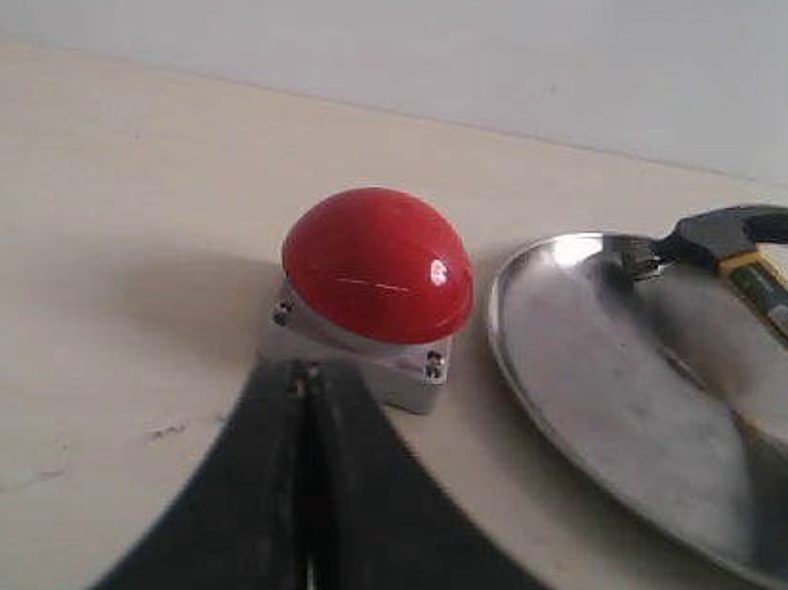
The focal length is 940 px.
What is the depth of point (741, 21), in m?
0.648
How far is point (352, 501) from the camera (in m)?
0.082
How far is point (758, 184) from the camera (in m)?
0.720
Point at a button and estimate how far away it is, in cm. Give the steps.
Location: (378, 264)
Opposite edges: (281, 258), (465, 322)
Size in the image = √((465 - 281)² + (322 - 258)²) = 195 px
True size ≈ 7.8 cm
Depth = focal length × true size / size in the image = 940 × 7.8 / 195 = 37.6 cm
